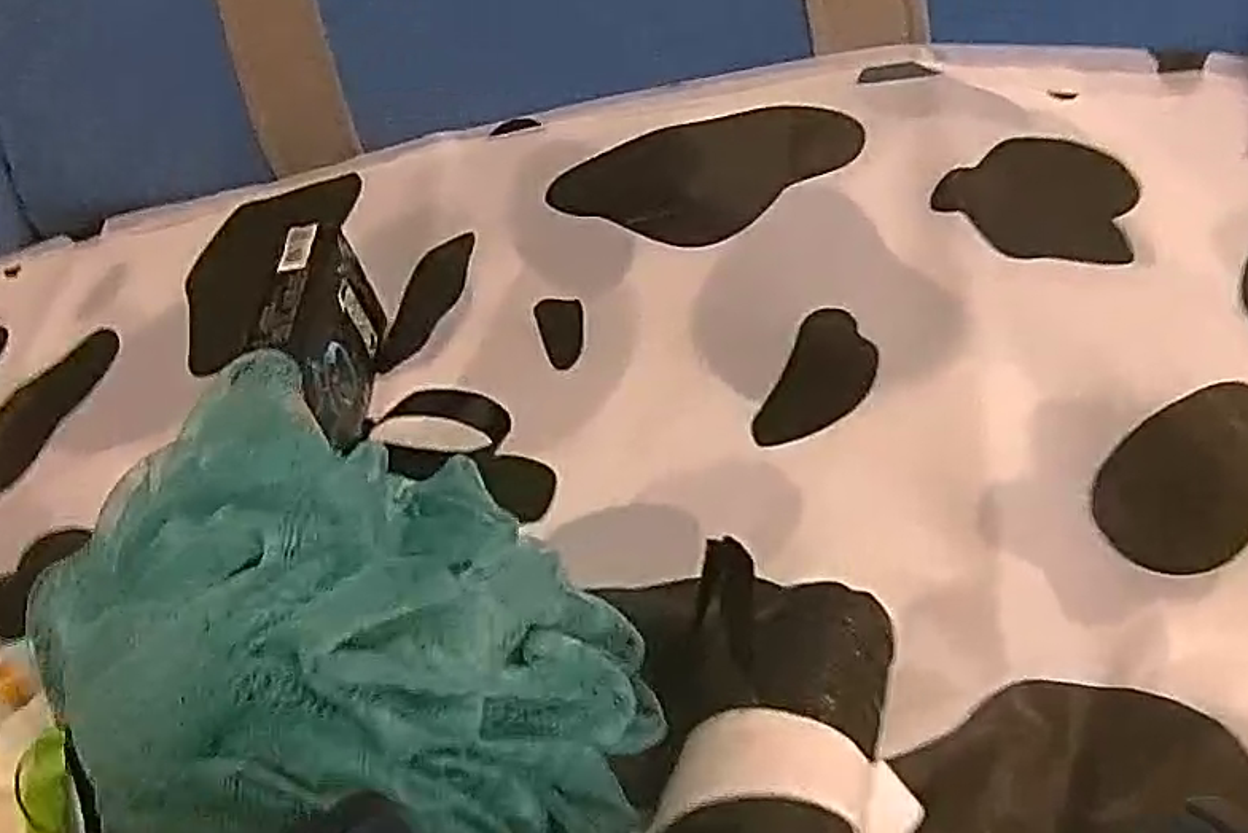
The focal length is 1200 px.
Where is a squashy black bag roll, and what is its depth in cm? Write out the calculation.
Location: (772, 688)
Edge pixels: (669, 777), (866, 807)
Apparent size = sqrt((866 - 669)^2 + (807 - 777)^2) = 199 px
Physical size ≈ 3.5 cm
Depth = focal length * physical size / apparent size = 1200 * 3.5 / 199 = 21.1 cm
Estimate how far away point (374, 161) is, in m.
0.434
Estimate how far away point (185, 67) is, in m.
0.415
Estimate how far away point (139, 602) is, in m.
0.189
